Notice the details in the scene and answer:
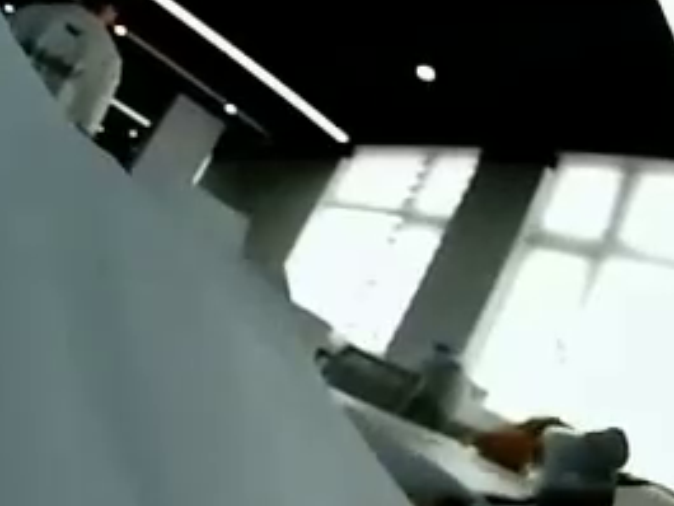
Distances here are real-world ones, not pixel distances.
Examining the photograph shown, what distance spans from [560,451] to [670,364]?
2364 millimetres

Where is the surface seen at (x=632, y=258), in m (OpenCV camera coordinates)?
(1.629, 0.005, 2.657)

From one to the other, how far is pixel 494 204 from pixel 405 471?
3.363 metres

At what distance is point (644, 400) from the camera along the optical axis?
2.221 meters

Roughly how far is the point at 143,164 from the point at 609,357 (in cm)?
500.7

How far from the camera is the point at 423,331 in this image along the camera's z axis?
3.459 meters

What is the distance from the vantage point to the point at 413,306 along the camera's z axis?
11.957 feet

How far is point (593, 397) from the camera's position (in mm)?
2433

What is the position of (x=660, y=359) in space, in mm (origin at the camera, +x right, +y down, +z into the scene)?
(1592, 500, 2266)

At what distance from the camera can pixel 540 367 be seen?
9.053 feet

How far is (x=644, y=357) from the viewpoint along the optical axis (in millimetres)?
2335

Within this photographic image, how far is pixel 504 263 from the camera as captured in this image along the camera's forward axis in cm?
328.4

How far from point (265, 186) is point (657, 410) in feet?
16.392

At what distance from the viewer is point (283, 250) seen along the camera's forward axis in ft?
17.275

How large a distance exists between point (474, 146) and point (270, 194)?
2749 mm

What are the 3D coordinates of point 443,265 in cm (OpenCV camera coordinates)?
(73.2, 8.3, 363.5)

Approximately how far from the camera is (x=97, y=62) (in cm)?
163.6

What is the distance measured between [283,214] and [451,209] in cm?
225.6
